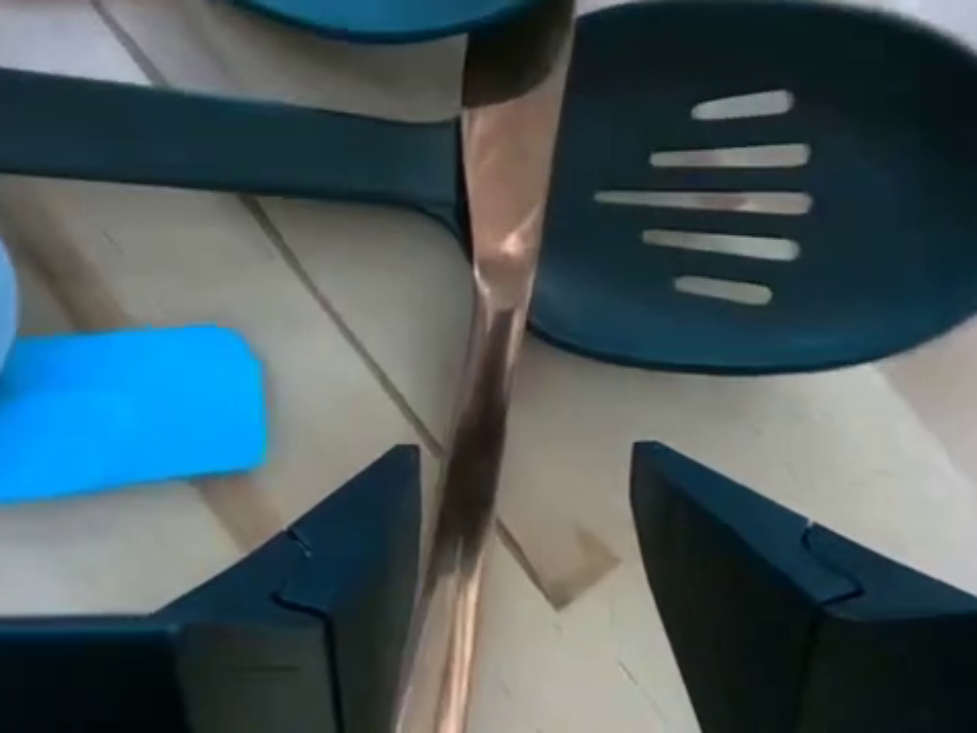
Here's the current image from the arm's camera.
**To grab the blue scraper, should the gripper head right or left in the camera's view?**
Left

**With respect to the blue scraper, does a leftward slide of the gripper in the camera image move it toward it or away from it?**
Toward it

